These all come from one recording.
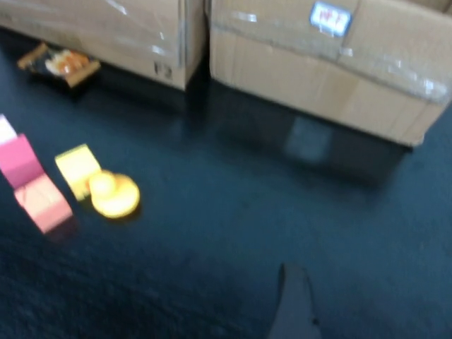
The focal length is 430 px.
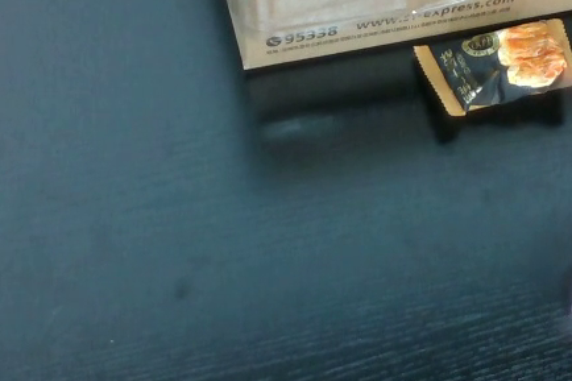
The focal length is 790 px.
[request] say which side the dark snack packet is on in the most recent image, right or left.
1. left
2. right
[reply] 2
